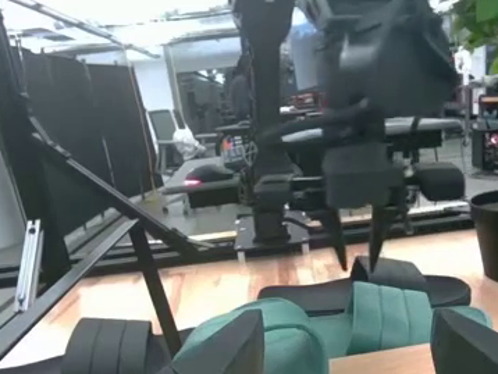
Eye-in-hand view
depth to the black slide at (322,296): 51.5 cm
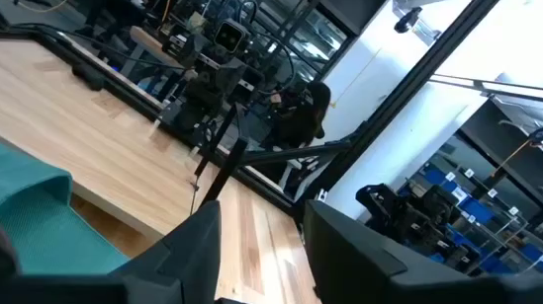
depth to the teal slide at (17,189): 22.5 cm
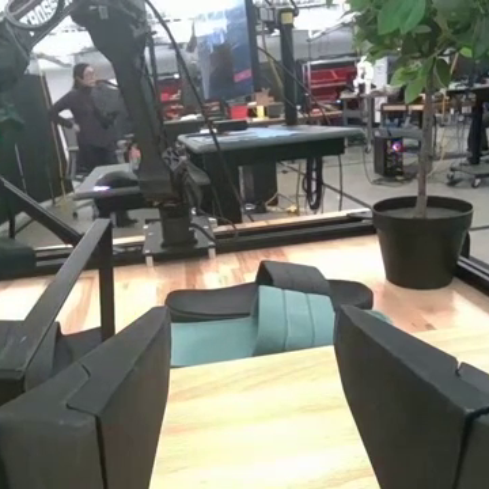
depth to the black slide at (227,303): 50.9 cm
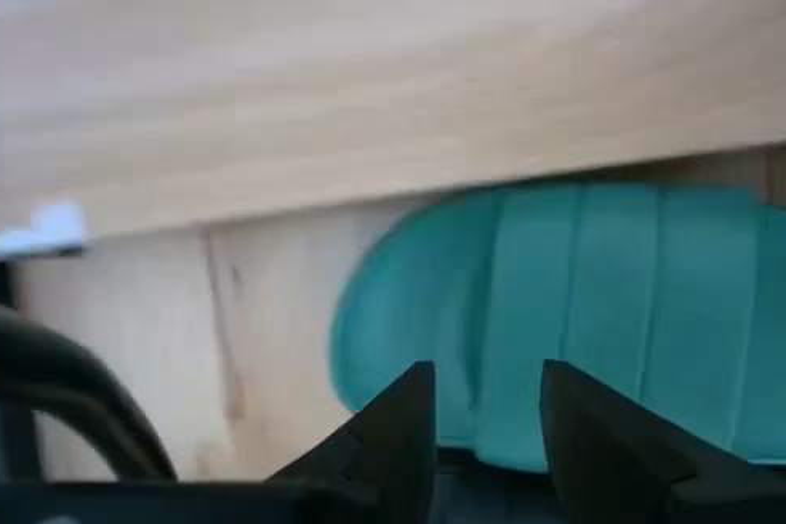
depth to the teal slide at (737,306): 13.6 cm
